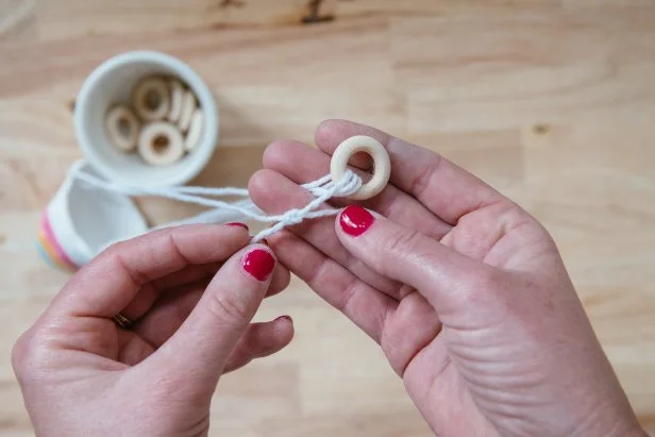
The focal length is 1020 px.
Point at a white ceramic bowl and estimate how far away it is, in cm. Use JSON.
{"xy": [119, 90], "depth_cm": 51.5}
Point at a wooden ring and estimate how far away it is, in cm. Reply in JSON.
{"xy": [378, 163], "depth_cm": 43.8}
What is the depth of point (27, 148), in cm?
53.5
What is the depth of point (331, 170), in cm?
43.8
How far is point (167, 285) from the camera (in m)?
0.46
